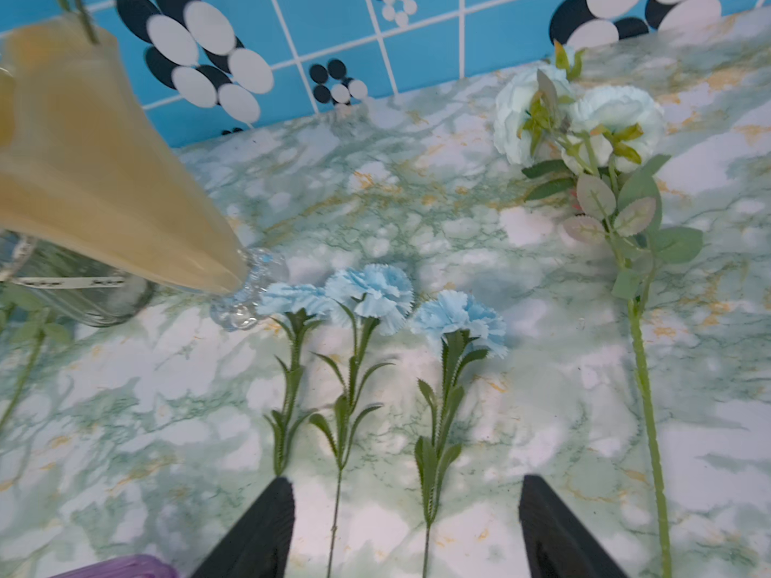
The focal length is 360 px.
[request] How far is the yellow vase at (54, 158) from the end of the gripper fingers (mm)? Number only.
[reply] 241
